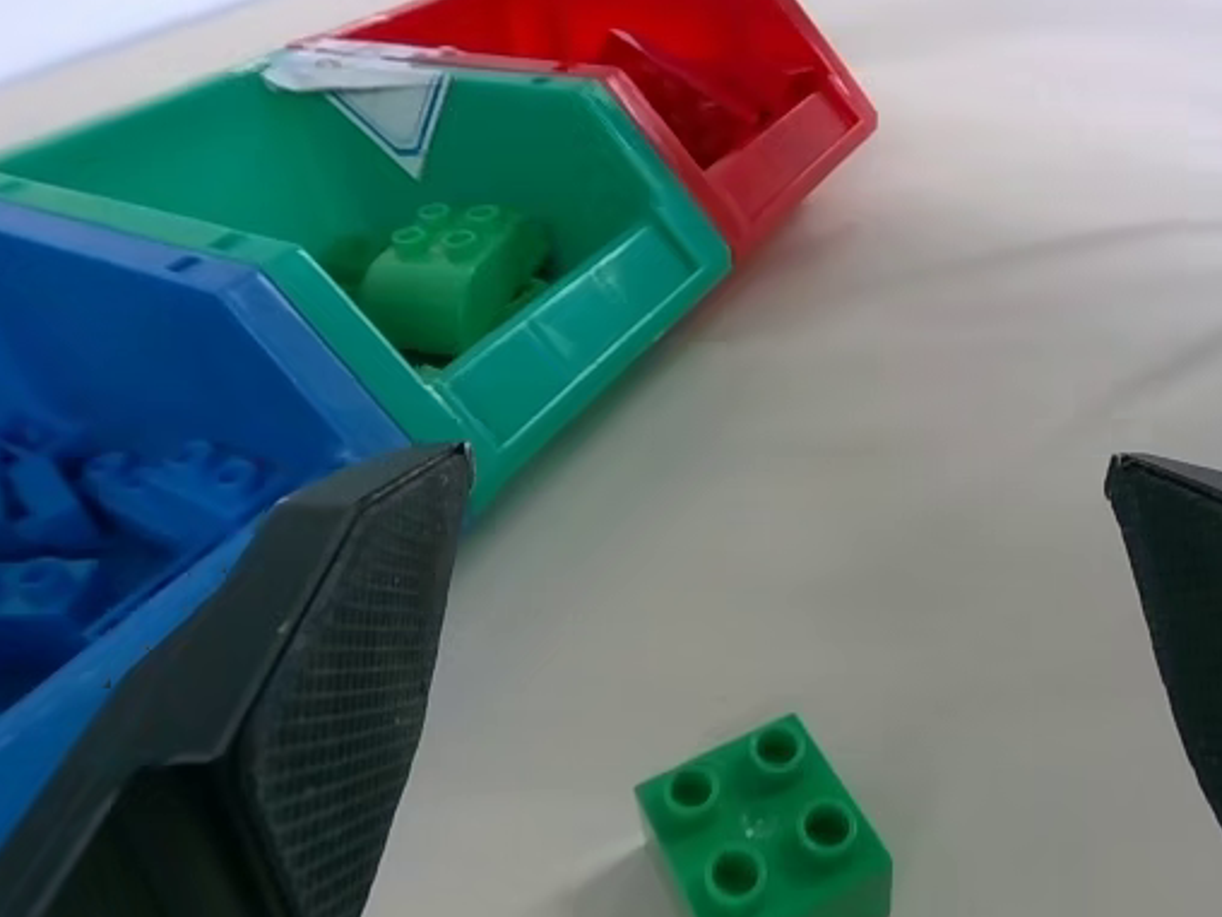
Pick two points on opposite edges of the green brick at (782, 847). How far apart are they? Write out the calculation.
True size: about 3.0 cm
Opposite edges: (682, 895), (860, 810)
Size in the image = sqrt((860 - 682)^2 + (895 - 810)^2) = 197 px
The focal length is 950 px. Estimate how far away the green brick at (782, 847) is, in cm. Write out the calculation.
Depth = focal length * true size / size in the image = 950 * 3.0 / 197 = 14.5 cm
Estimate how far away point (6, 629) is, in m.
0.20
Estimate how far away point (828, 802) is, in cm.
14.8
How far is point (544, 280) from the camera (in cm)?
30.7
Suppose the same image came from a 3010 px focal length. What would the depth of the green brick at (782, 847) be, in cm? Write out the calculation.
Depth = focal length * true size / size in the image = 3010 * 3.0 / 197 = 45.8 cm
